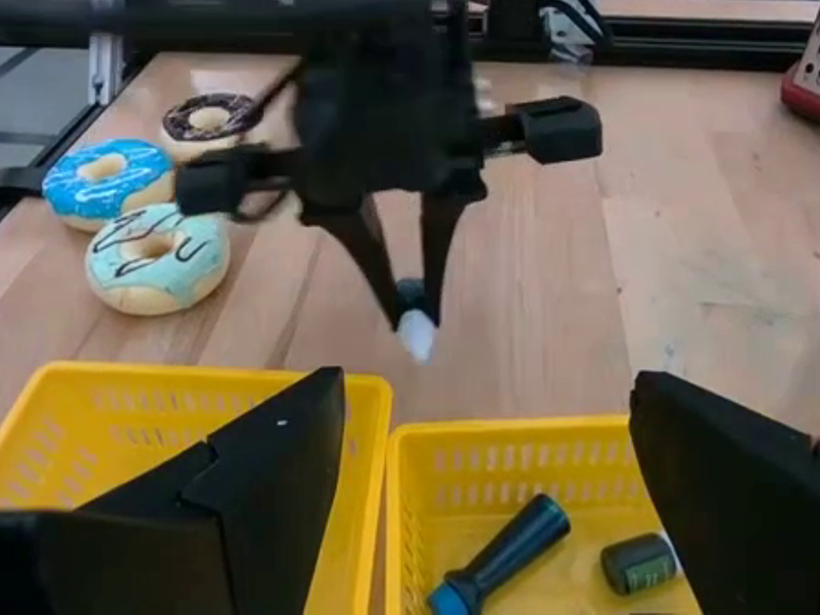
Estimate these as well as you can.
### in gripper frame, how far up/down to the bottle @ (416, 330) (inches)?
Down: 2.5 in.

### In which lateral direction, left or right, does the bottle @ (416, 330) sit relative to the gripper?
Left.

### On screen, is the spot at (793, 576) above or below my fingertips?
Below.

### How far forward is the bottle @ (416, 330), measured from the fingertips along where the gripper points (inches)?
6.5 in.

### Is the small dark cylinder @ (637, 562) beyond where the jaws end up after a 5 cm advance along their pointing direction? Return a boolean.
True

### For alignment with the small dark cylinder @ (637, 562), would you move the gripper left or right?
Right.

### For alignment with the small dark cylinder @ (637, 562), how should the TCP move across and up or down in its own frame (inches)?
Right: 2.8 in, down: 4.9 in.

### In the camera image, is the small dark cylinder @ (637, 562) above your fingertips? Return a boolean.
False.

